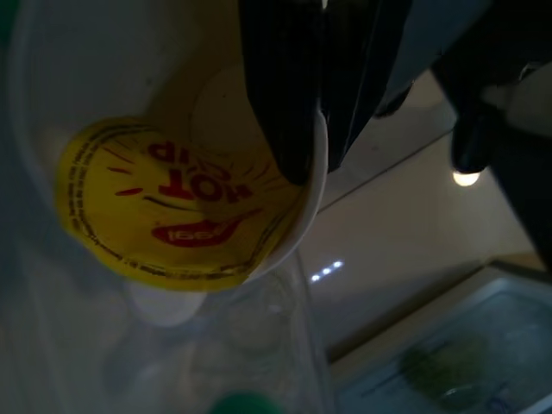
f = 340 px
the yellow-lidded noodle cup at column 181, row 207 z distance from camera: 120 millimetres.
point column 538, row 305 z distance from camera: 518 millimetres.
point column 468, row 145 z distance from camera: 645 millimetres.
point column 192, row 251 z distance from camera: 101 millimetres.
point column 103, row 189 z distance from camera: 109 millimetres.
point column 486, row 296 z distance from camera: 583 millimetres.
